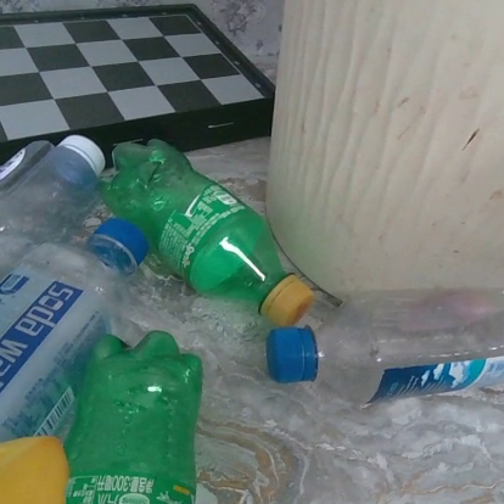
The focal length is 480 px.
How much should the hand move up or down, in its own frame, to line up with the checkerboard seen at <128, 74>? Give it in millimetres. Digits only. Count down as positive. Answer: -58
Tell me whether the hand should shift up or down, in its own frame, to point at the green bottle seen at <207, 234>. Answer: down
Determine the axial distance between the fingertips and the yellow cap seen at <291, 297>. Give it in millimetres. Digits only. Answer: 176
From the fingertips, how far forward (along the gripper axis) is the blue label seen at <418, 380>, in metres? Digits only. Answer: 0.142
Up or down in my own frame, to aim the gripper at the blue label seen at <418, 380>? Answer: down
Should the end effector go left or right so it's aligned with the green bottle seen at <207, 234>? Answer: left
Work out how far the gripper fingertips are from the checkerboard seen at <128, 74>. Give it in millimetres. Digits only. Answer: 388
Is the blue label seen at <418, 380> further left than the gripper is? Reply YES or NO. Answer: NO
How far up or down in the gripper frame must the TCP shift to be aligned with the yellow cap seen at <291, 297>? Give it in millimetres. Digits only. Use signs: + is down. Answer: 54
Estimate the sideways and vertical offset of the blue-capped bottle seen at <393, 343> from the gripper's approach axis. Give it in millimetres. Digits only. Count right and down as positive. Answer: [49, 66]
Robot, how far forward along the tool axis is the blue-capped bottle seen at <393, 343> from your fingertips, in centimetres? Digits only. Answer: 14.5
